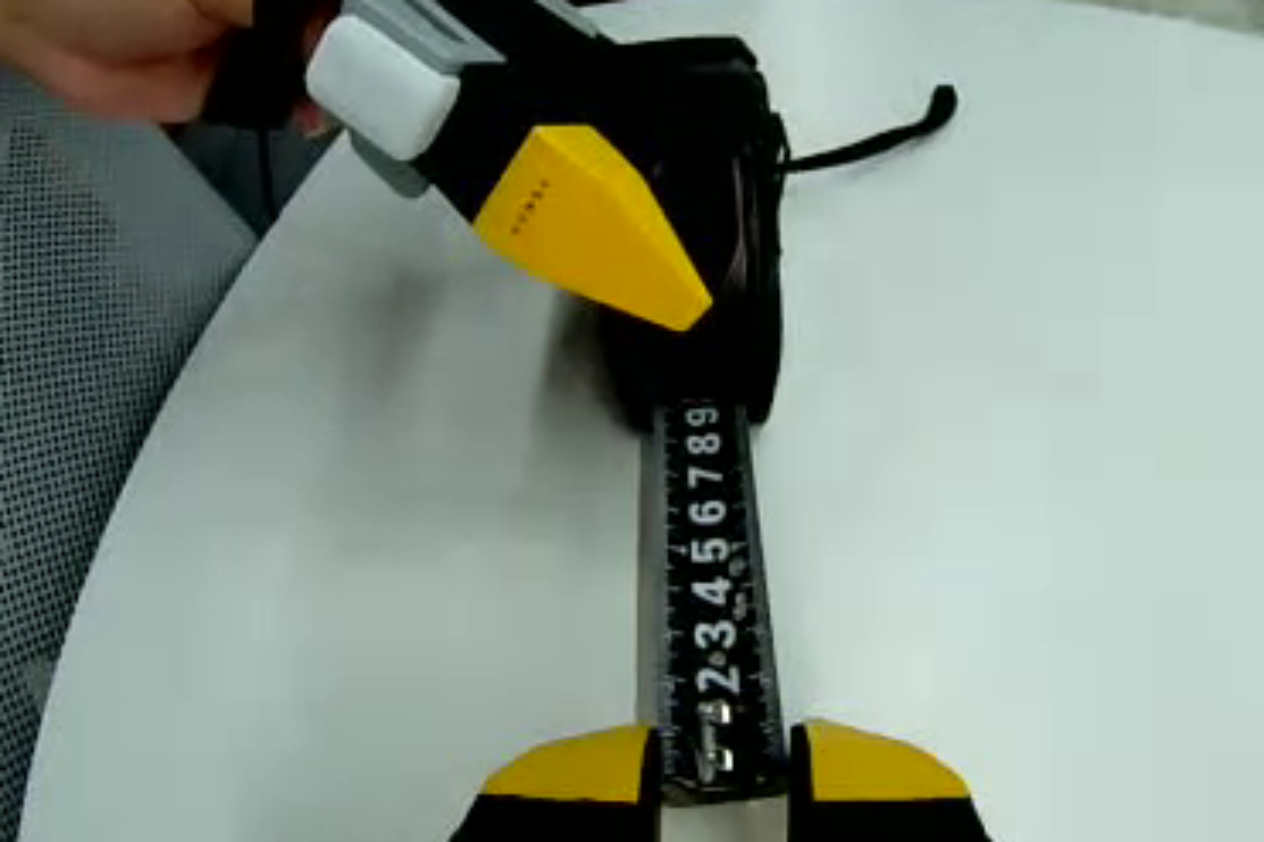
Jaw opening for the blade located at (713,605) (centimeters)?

1.9 centimeters

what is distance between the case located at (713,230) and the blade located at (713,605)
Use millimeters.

80 millimeters

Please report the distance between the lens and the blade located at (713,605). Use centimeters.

12.7 centimeters

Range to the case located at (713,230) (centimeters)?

15.8 centimeters

